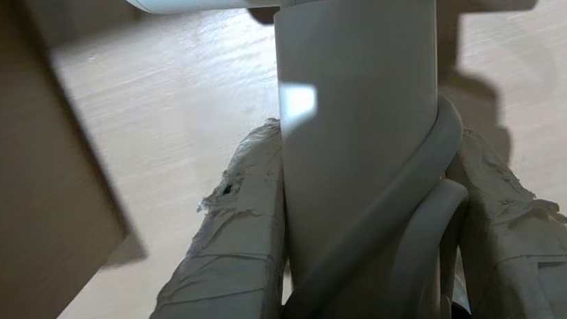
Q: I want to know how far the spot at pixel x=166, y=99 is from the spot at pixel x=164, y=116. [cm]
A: 0.8 cm
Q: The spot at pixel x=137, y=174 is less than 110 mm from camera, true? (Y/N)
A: N
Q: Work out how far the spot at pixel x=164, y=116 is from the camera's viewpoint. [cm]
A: 22.1 cm
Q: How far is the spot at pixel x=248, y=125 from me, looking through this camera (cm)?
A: 21.7 cm
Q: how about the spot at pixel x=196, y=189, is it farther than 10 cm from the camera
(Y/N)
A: Y
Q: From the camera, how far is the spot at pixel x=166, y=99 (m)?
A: 0.218 m
